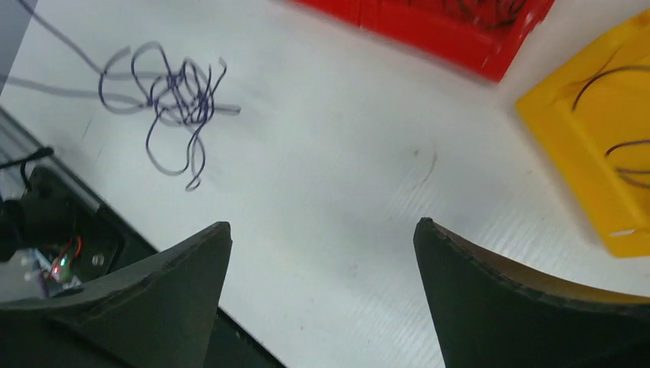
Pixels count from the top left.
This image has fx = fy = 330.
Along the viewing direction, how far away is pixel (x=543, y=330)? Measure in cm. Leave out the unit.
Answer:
6.1
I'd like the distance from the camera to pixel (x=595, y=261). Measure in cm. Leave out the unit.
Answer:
22.9
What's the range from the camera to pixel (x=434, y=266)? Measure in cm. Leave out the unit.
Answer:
12.2
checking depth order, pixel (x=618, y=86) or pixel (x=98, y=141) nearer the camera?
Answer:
pixel (x=618, y=86)
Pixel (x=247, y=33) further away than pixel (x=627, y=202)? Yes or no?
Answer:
Yes
